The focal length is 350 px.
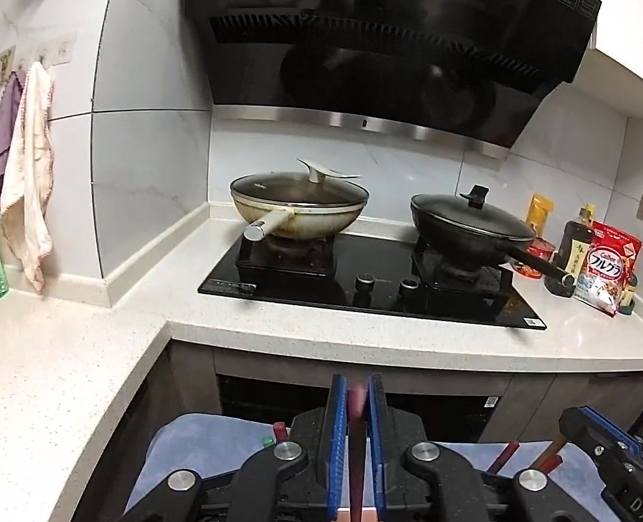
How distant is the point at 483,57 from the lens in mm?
662

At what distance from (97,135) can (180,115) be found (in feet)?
1.108

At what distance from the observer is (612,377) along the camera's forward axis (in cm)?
58.9

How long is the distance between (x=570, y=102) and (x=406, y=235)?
768 millimetres

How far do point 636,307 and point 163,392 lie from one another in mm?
1352

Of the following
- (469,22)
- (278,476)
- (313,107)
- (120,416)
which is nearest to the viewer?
(278,476)

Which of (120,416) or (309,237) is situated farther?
(309,237)

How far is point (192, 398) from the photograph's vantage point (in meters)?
0.657

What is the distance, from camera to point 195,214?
0.975 metres

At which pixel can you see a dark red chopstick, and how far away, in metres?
[355, 469], 0.112 metres

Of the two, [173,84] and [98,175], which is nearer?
[98,175]

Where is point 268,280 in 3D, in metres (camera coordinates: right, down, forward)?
(-0.113, 0.039, 0.731)

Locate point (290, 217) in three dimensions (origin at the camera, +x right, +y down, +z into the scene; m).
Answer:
(-0.061, -0.086, 0.679)

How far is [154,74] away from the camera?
1.967 ft

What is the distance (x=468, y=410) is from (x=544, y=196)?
80.8 cm

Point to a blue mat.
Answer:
[197, 446]

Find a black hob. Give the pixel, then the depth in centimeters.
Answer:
[373,282], 69.7 centimeters

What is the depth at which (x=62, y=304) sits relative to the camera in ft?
1.821

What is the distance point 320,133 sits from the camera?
0.996 metres

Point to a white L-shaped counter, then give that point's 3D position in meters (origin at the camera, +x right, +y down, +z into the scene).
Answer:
[73, 355], at (-0.404, 0.138, 0.438)

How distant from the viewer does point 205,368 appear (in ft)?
2.027
